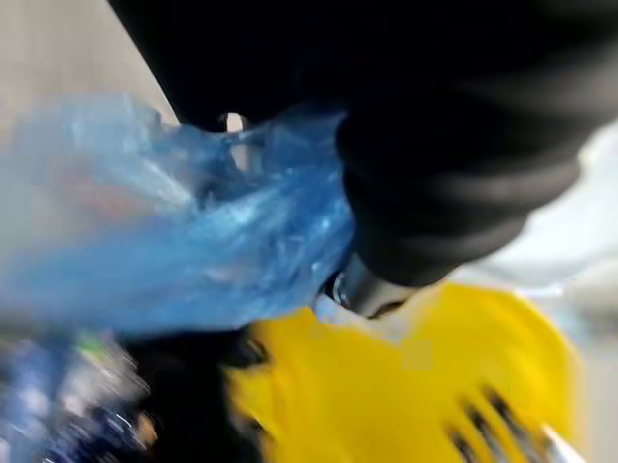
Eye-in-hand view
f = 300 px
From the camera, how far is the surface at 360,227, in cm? 7.8cm
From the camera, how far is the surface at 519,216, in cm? 6.0cm
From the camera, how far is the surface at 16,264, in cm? 11.6cm
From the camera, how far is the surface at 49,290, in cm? 11.0cm
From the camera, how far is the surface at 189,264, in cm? 10.2cm
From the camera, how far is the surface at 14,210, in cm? 12.9cm
